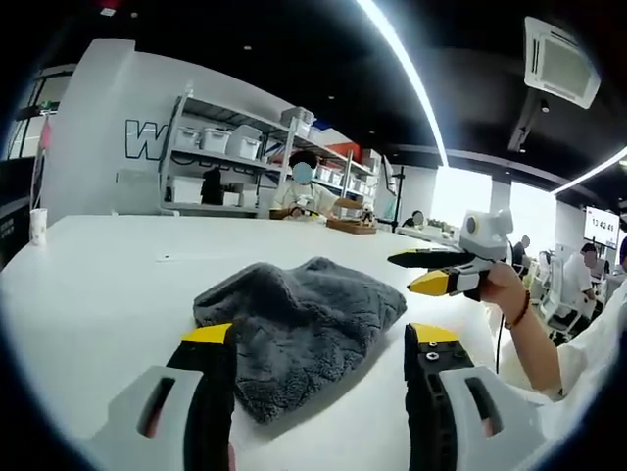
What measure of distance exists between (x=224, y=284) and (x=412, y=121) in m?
4.363

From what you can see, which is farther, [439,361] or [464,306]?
[464,306]

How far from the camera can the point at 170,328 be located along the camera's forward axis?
0.180 meters

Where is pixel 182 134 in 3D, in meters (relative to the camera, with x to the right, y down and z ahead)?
(-1.435, -1.073, 1.673)

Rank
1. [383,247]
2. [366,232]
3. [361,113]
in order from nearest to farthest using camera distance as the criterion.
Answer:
[383,247] → [366,232] → [361,113]

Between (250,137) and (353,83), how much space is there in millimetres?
1932

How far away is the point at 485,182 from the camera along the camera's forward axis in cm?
389.4

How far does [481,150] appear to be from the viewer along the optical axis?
10.950 ft

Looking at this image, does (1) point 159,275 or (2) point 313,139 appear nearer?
(1) point 159,275

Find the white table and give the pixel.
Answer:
[98,285]

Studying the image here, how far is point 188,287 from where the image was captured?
28.2 cm

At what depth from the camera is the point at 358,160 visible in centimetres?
459.8

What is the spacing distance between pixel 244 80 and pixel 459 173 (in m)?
5.259

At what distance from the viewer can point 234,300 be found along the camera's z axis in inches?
7.88

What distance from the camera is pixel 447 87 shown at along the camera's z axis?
2012 millimetres

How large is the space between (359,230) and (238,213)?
5.685 feet

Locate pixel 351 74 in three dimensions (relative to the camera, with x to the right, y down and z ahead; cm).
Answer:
(50.9, -240.3, 236.4)

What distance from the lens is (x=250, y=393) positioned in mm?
106
